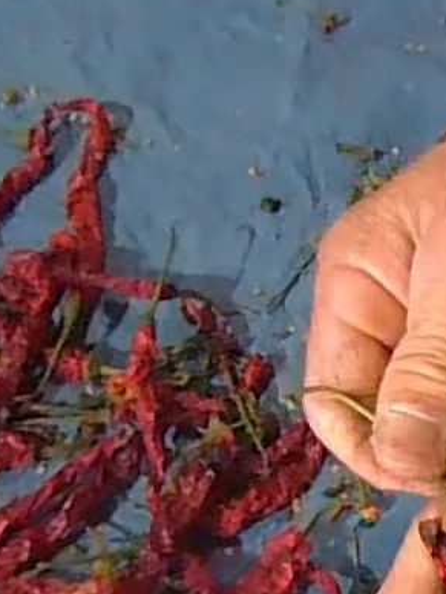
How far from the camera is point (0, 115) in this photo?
499 mm

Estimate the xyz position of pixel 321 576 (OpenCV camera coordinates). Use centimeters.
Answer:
(4.1, 11.6, 36.4)

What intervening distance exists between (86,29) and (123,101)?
0.060 metres

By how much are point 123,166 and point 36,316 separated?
10.7 cm

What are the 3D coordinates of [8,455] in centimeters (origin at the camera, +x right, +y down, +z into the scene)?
(-9.3, 7.0, 39.8)

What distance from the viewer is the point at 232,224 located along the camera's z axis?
461mm

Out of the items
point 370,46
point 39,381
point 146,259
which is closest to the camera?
point 39,381

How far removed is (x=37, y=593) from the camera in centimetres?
36.7

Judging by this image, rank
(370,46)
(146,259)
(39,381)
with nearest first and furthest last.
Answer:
(39,381)
(146,259)
(370,46)

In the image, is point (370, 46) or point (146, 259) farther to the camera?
point (370, 46)

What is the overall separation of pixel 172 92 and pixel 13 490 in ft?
0.768

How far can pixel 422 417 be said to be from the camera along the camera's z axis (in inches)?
8.50

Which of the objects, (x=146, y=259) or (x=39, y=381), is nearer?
(x=39, y=381)

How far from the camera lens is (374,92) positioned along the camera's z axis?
49.4 cm

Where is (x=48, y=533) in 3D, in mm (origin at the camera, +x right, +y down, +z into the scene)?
(-71, 98, 373)

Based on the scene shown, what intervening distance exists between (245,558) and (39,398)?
0.382 ft

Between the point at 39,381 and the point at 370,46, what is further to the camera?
the point at 370,46

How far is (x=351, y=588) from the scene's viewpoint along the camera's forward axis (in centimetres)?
36.2

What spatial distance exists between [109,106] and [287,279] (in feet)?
0.470

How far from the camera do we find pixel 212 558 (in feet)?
1.250

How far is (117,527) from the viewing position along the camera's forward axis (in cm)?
38.8

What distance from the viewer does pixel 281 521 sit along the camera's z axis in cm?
38.4

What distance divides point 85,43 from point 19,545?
289mm
